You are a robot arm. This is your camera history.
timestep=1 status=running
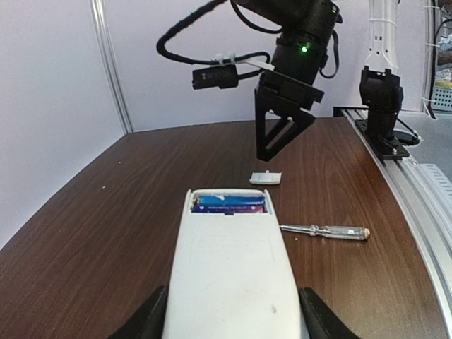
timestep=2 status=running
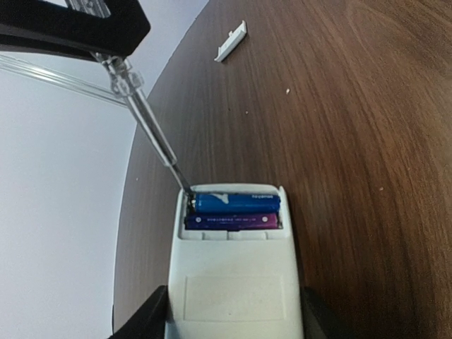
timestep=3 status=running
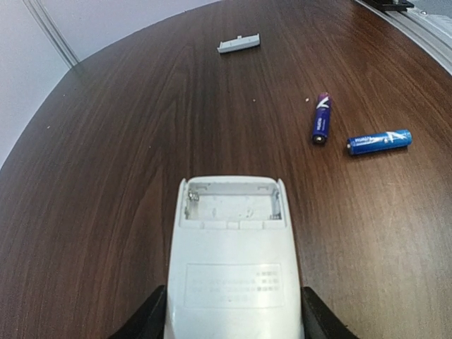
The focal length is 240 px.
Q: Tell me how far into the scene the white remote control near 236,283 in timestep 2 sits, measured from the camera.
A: About 8.5 cm
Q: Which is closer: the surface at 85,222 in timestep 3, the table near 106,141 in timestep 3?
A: The surface at 85,222 in timestep 3
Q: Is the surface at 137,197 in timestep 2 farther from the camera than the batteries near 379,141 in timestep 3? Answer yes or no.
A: Yes
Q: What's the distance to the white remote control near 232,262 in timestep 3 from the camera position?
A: About 9.0 cm
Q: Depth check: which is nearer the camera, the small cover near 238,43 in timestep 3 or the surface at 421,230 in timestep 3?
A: The surface at 421,230 in timestep 3
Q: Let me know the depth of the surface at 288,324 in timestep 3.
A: About 7.4 cm
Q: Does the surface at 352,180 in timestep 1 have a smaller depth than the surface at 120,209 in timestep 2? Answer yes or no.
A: Yes
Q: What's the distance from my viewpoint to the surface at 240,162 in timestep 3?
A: About 15.2 cm
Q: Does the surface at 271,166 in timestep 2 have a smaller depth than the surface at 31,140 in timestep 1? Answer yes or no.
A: Yes
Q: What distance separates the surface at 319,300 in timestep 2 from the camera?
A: About 7.7 cm
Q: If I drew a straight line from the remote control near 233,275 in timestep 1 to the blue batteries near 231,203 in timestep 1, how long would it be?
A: About 5.6 cm
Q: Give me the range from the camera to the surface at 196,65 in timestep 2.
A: About 33.1 cm
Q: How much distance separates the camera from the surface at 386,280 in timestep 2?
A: About 6.9 cm
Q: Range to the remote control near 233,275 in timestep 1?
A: About 9.2 cm
